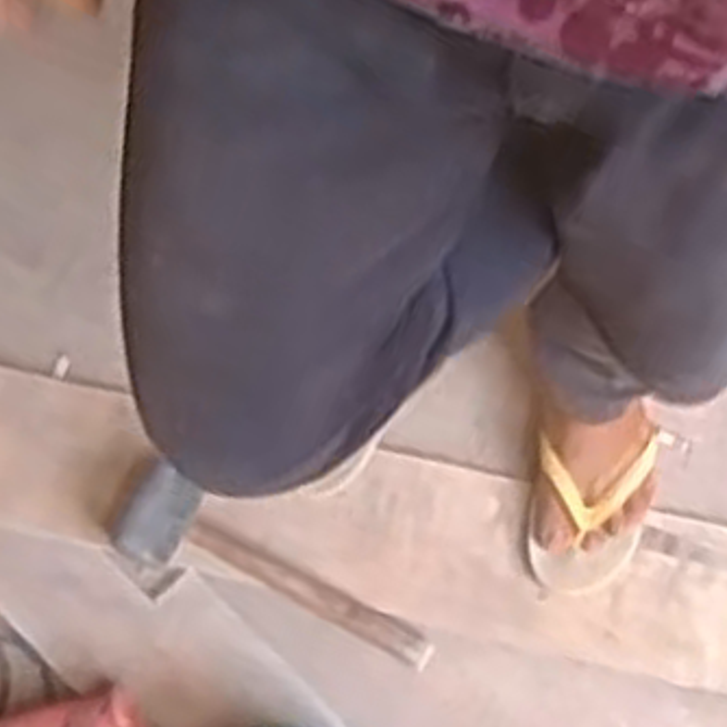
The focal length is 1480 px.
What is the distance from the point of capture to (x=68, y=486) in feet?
4.599

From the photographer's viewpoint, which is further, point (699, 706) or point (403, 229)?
point (699, 706)

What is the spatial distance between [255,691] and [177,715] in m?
0.070

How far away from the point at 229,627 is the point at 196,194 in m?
0.721

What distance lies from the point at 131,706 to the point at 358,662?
0.198 meters

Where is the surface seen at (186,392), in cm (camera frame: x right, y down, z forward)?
(-8.4, 1.5, 72.6)

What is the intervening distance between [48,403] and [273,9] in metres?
0.852

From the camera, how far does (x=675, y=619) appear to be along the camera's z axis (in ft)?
4.207

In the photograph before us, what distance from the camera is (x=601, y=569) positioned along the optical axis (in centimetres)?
129.5

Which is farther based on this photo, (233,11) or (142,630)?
(142,630)

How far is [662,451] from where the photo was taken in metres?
1.326

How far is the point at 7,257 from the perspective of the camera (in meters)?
1.463

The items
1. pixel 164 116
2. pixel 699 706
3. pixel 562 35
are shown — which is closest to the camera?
pixel 562 35

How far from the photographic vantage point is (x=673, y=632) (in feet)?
4.199

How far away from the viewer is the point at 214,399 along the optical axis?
0.722 m

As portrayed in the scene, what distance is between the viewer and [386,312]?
75.7 centimetres

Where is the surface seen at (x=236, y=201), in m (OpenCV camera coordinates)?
(-0.055, -0.070, 0.675)

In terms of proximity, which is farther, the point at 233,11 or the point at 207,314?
the point at 207,314

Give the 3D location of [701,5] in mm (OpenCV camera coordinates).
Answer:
(118, -125, 525)

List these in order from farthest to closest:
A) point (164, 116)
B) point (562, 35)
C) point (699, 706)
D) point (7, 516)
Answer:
1. point (7, 516)
2. point (699, 706)
3. point (164, 116)
4. point (562, 35)

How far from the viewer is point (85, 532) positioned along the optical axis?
1391 millimetres

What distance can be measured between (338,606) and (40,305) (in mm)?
414

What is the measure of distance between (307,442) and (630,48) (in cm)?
28.7
